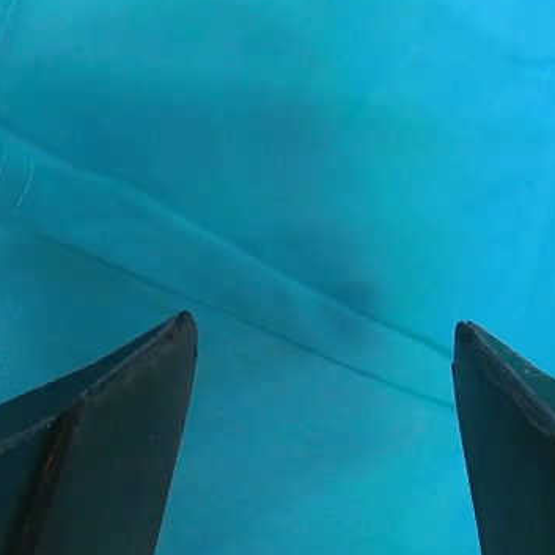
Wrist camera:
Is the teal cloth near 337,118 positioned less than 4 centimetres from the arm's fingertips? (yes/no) no
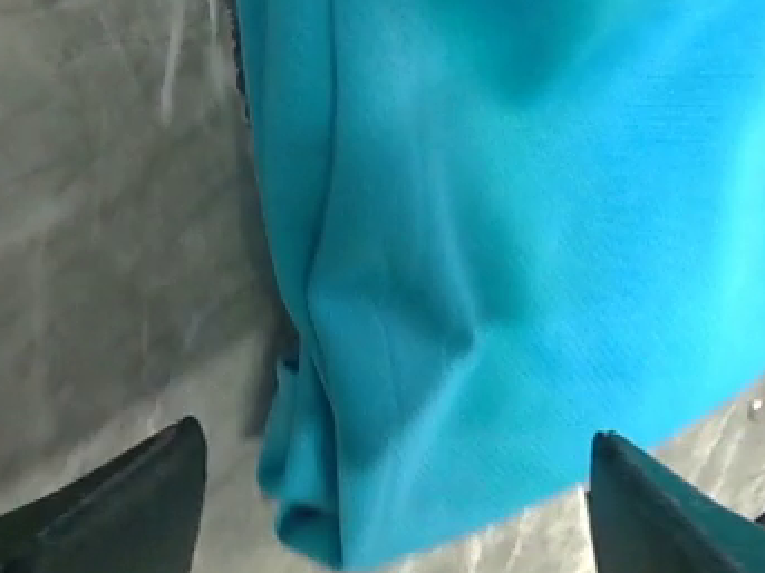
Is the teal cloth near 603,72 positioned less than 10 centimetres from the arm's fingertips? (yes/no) yes
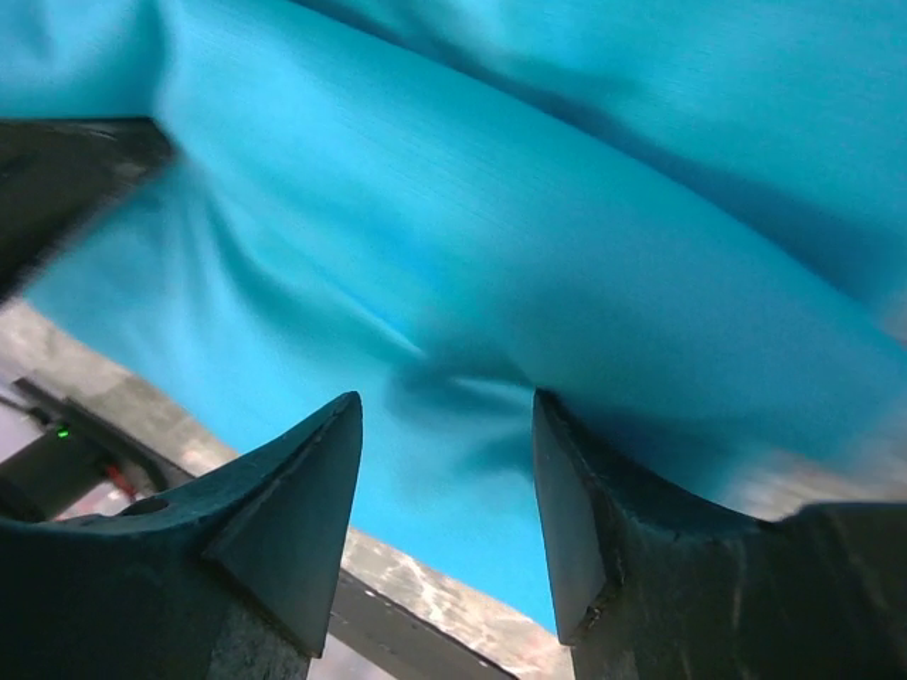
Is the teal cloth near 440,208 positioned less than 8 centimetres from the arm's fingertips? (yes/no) yes
